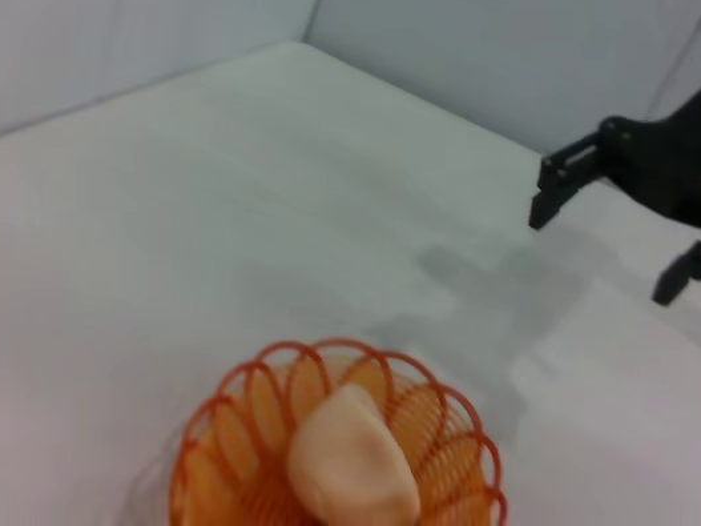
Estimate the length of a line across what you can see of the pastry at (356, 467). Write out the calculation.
Real size ≈ 4.6 cm
Edge pixels: (298, 500), (397, 445)
Apparent size = sqrt((397 - 298)^2 + (500 - 445)^2) = 113 px
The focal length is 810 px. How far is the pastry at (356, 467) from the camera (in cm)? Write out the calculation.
Depth = focal length * real size / apparent size = 810 * 4.6 / 113 = 33.0 cm
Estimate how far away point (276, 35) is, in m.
0.882
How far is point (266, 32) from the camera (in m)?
0.856
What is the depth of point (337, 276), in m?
0.549
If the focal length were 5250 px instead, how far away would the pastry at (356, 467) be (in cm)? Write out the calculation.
Depth = focal length * real size / apparent size = 5250 * 4.6 / 113 = 213.7 cm
